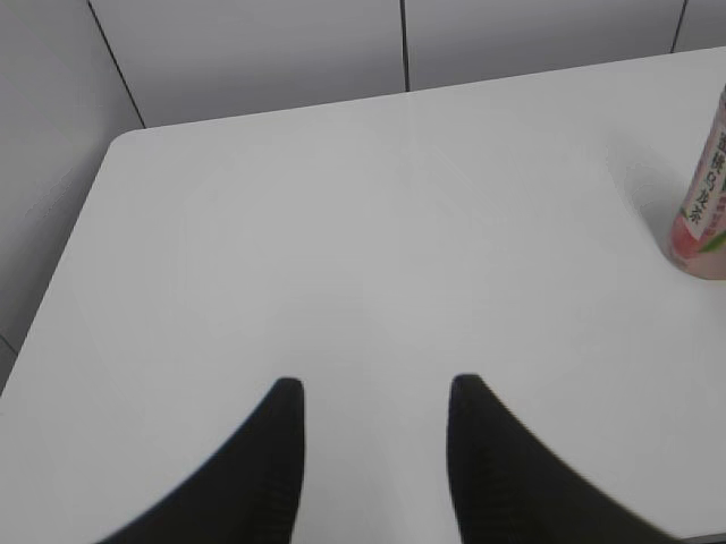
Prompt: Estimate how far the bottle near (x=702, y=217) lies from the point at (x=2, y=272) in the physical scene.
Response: 62.9 centimetres

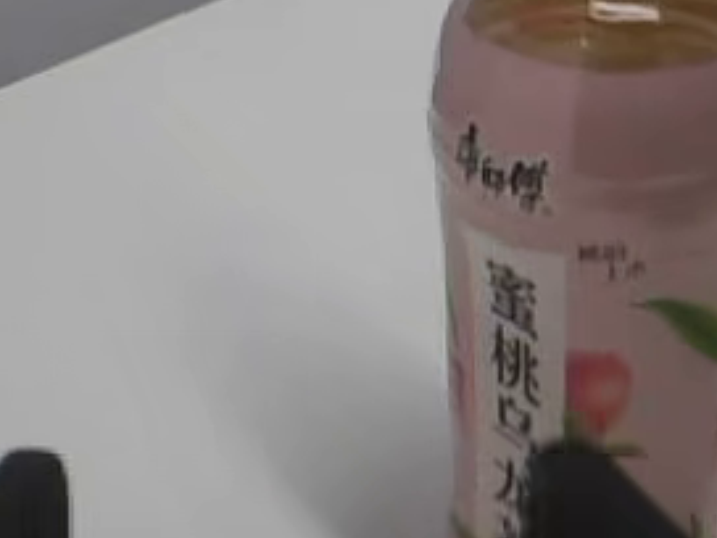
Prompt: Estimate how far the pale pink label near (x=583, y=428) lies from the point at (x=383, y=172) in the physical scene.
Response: 23.1 centimetres

